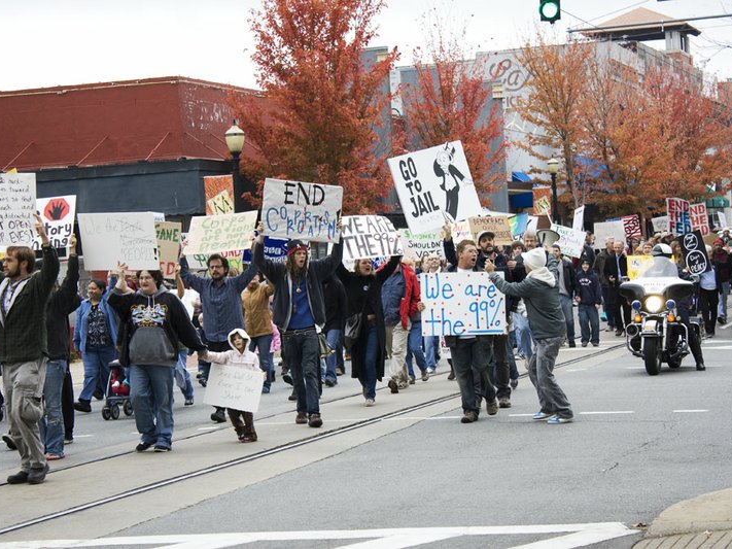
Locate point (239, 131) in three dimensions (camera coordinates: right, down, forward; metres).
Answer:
(-2.45, -2.77, 24.71)

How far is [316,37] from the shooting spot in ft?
108

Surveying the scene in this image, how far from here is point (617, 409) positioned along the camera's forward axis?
44.4 ft

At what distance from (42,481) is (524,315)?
1009 centimetres

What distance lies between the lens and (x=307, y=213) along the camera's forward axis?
1399 centimetres

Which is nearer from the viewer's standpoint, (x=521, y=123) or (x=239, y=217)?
(x=239, y=217)

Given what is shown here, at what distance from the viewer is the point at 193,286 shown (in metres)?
14.6

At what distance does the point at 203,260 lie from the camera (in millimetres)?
20830

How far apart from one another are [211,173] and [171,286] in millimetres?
12883

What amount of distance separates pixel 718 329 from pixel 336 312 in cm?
1420

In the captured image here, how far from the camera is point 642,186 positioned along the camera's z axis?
170 ft

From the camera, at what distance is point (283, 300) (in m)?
13.3

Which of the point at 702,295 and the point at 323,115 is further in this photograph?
the point at 323,115

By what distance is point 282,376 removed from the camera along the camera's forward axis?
19096mm

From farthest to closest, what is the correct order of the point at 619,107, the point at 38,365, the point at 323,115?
the point at 619,107 > the point at 323,115 > the point at 38,365

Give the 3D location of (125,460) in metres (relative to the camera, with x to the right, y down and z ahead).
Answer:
(-2.18, 1.68, 11.53)

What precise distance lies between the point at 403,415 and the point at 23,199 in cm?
466

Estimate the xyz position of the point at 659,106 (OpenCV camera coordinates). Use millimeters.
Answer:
(13059, -7469, 57063)

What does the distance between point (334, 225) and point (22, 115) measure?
2385cm

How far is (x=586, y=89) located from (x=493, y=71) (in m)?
9.63

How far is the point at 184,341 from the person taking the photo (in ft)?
39.2

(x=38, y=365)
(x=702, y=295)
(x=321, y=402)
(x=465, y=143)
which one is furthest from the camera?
(x=465, y=143)

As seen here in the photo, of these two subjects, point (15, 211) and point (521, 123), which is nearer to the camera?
point (15, 211)
